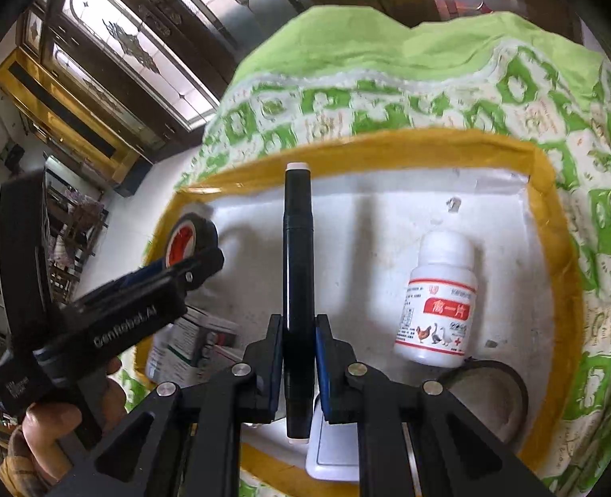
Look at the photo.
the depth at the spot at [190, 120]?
approximately 56.9 in
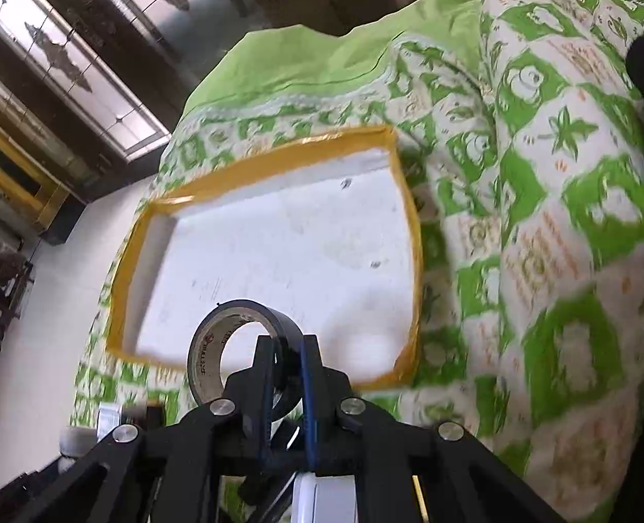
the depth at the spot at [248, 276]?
approximately 10.8 in
